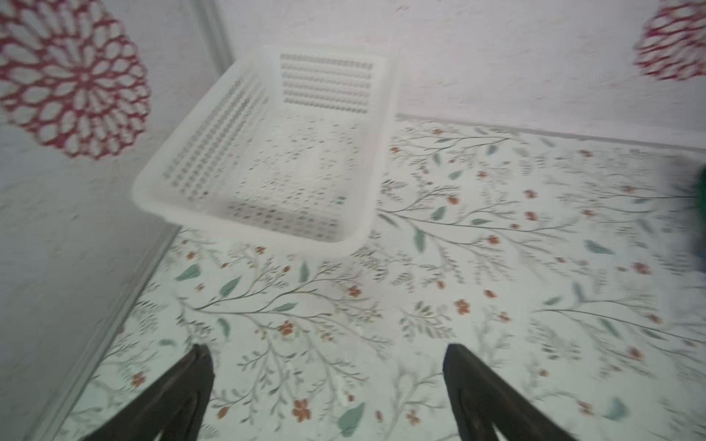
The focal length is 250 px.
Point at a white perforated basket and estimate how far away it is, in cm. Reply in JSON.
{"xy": [266, 170], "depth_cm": 41.4}
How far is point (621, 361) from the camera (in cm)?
25.8
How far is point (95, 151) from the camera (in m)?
0.308
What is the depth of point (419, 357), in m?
0.267
